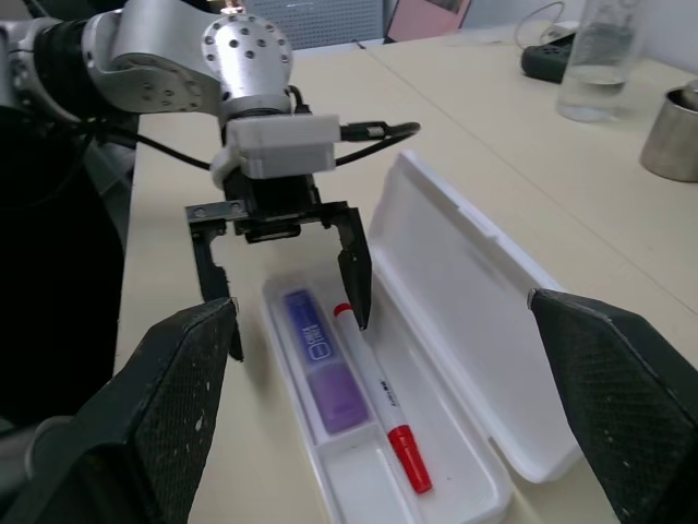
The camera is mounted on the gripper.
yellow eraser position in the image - Not in view.
the open pencil case near 457,328 z distance from camera - 25.9 centimeters.
